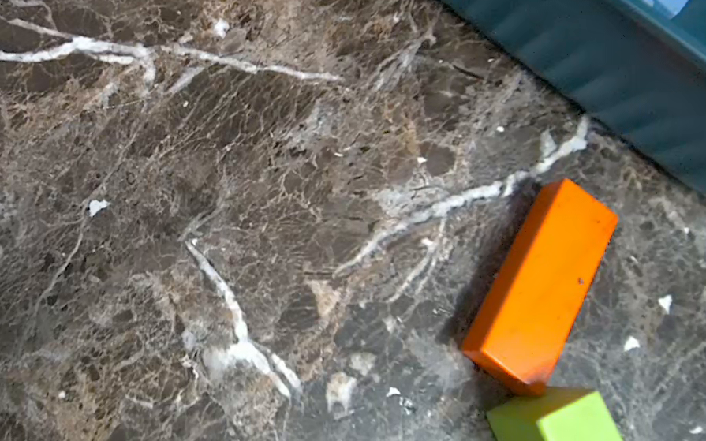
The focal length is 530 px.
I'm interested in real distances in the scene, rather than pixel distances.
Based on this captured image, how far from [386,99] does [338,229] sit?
0.219 feet

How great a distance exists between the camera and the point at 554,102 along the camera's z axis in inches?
12.06

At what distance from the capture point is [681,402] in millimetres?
288

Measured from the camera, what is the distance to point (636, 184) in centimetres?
31.2

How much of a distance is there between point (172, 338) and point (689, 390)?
0.228 metres

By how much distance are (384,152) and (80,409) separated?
0.168 metres

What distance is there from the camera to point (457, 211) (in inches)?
10.56

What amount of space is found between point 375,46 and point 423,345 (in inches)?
5.25

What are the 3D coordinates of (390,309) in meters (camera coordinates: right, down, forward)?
(0.013, 0.035, 0.243)

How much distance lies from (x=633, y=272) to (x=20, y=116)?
28.6cm

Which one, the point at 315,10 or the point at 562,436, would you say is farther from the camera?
the point at 315,10

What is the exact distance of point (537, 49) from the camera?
11.05 inches

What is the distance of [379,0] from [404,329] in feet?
0.499

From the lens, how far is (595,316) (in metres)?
0.282

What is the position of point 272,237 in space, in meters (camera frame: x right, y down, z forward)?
(-0.035, 0.007, 0.229)

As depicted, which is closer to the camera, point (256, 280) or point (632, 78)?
point (256, 280)

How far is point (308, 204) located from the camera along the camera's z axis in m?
0.239

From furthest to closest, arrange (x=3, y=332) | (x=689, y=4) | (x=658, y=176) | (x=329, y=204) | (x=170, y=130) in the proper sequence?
1. (x=689, y=4)
2. (x=658, y=176)
3. (x=329, y=204)
4. (x=170, y=130)
5. (x=3, y=332)

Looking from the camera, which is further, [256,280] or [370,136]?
[370,136]

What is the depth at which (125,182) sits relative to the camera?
0.680 ft

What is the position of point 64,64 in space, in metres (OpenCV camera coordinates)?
(-0.125, -0.065, 0.207)

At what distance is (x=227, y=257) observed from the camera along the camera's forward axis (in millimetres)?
218

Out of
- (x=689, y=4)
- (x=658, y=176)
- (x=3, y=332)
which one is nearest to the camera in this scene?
(x=3, y=332)
